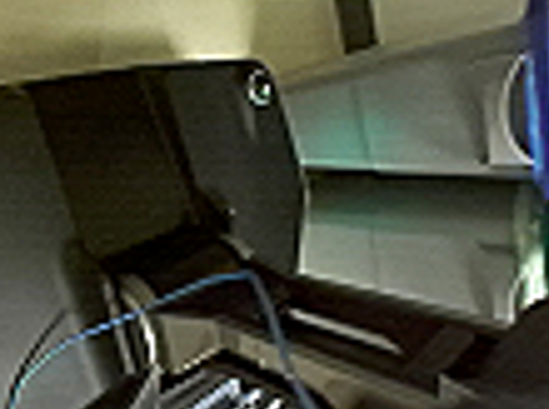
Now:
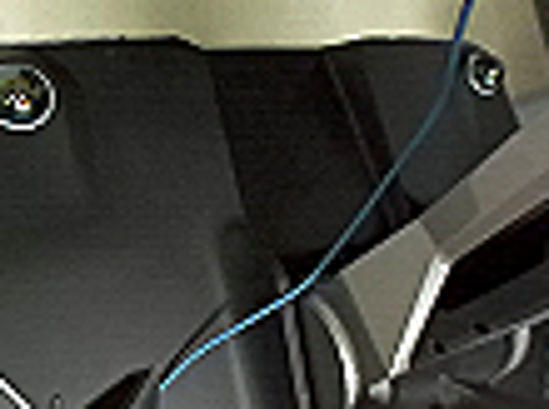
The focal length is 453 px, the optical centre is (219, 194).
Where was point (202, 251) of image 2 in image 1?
[46, 267]
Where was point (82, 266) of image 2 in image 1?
out of view
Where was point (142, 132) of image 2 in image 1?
out of view
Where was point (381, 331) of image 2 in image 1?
[167, 313]
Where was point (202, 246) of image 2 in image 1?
[45, 263]
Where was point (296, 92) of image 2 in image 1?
[116, 115]
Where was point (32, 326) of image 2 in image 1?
out of view
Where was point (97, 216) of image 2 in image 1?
out of view
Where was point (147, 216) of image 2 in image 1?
out of view
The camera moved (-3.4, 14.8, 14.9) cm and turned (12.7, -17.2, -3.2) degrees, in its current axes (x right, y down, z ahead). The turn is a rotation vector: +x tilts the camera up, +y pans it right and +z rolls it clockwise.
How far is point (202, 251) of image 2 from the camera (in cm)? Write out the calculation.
Same point in image 1: (46, 267)
Lens distortion: small
With the camera's turn undone = (46, 267) rotated by (-12.7, 17.2, 3.2) degrees = (178, 361)
Disparity in y = 361 - 251 = 110 px
Pixels from centre = 361 - 194 = 167 px
Depth = (focal length * move down - pixels from centre * move ahead) / disparity = (453 * 14.8 - 167 * 14.9) / 110 = (6704.4 - 2488.3) / 110 = 4216.1 / 110 = 38.3 cm
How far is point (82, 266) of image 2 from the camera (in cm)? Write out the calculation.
Same point in image 1: out of view, so can't triangulate
Estimated depth ≈ 35.7 cm
